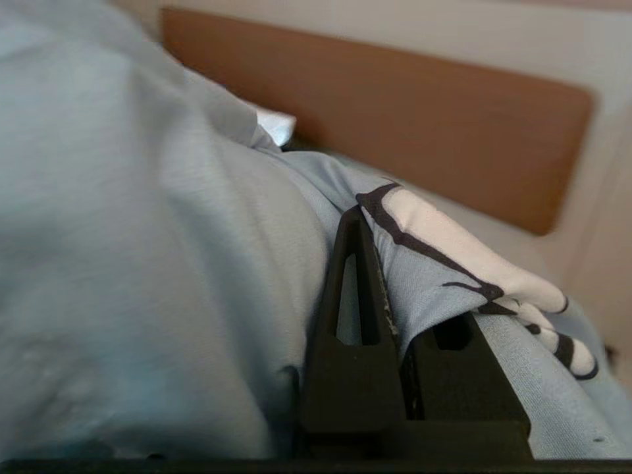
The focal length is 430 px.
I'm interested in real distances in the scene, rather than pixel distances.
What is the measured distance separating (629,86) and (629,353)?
49.1cm

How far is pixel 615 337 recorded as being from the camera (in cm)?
77.1

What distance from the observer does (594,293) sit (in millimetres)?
772

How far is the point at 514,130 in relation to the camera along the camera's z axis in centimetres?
77.2

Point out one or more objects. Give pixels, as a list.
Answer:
- penguin pillow (116,250)

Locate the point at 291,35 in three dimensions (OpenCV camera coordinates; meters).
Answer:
(-0.065, -0.548, 1.171)

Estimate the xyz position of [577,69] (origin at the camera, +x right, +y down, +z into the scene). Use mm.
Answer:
(424, -273, 659)

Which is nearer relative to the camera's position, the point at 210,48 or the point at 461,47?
the point at 461,47

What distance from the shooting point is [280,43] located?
1.228 metres

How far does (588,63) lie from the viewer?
0.644 meters

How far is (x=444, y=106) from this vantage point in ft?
2.866

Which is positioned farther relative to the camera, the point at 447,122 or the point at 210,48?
the point at 210,48

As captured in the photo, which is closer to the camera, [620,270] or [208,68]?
[620,270]

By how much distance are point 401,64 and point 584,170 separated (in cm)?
44.2

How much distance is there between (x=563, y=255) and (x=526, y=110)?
29.0 cm

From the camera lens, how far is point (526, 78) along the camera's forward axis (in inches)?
28.47

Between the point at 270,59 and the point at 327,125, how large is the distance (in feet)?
0.951

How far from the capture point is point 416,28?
863 mm
